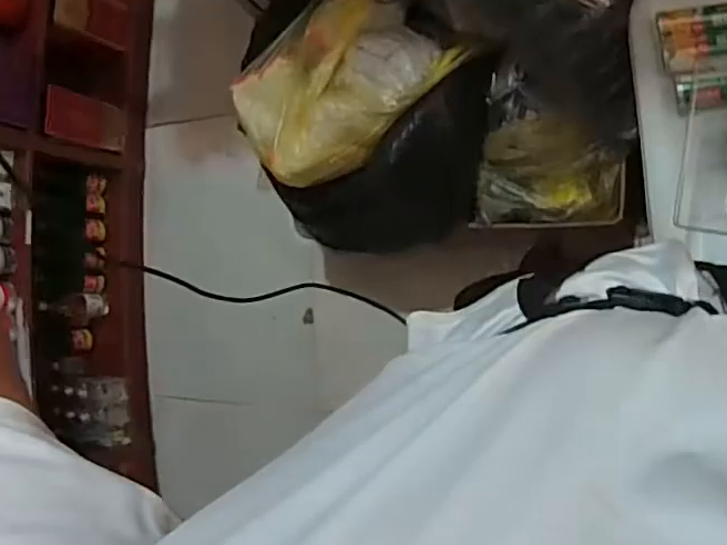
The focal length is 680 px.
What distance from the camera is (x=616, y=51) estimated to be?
0.939 meters

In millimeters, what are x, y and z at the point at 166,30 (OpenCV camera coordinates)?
(-637, -730, 1981)

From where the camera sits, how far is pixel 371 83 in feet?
3.391

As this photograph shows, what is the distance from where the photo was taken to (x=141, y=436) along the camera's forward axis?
6.674ft

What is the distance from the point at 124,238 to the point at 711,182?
163.4cm

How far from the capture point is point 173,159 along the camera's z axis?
75.01 inches

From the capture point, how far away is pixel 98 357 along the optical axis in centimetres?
197.5

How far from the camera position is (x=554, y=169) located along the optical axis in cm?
110.7

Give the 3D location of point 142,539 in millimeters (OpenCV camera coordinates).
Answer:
(-117, 144, 327)

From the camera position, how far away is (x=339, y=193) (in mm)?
1179

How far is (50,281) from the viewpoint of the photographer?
180.4 centimetres

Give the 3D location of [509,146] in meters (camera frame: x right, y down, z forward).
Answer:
(0.245, -0.211, 1.112)

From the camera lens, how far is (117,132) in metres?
1.998

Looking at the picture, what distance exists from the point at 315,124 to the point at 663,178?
1.779 ft

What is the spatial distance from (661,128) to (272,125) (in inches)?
24.50
